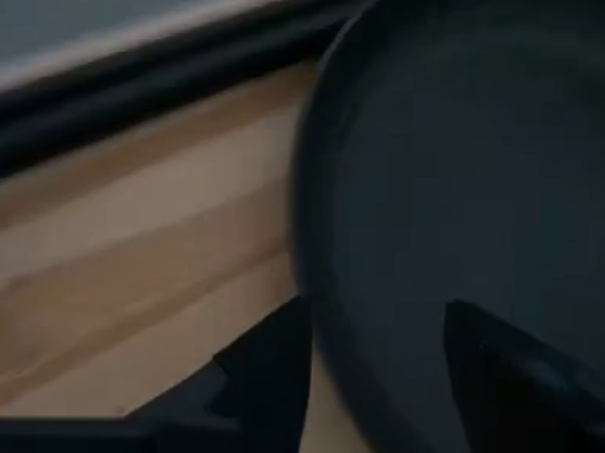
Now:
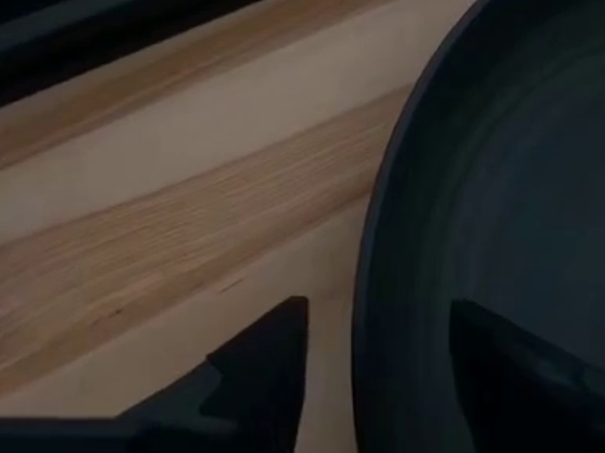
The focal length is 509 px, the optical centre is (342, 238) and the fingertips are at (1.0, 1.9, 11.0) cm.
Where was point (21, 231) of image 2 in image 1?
[44, 264]
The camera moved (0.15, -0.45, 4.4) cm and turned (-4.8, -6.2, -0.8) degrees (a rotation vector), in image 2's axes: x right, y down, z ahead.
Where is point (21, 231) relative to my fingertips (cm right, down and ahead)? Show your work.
Match in image 1: (44, 264)
Lens distortion: small
Corrected for the turn = (44, 264) rotated by (4.8, 6.2, 0.8) degrees = (114, 217)
Shift in x = 114 - 21 = 93 px
Pixels from centre = 114 - 342 = -228 px
Depth = (focal length * move right - pixels from centre * move ahead) / shift = (509 * 0.15 - (-228) * 4.4) / 93 = (76.35 - (-1003.2)) / 93 = 1079.55 / 93 = 11.6 cm
Right of the camera = (x - centre x) * depth / focal length = (21 - 342) * 11.6 / 509 = -7.3 cm
Down from the camera = (y - centre y) * depth / focal length = (231 - 238) * 11.6 / 509 = -0.2 cm
From the fingertips = (right, down, depth) - fingertips = (-7.3, -0.2, 11.6) - (1.0, 1.9, 11.0) = (-8.3, -2.1, 0.6) cm
Between the fingers? no
